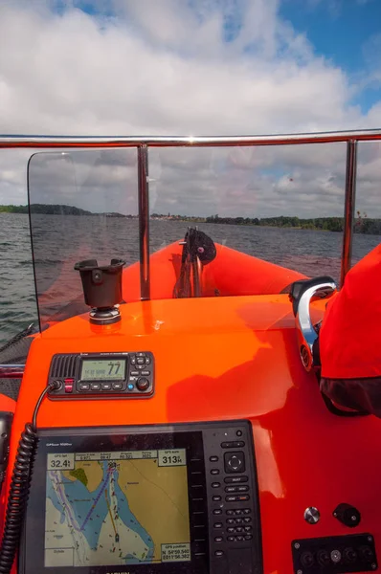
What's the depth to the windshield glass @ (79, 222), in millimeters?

About 1630 mm.

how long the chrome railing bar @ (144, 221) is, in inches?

Looks like 14.4 in.

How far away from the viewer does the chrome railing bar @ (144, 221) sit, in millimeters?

I'd estimate 1663 mm.

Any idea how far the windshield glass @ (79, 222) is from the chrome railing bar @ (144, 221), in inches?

5.9 in

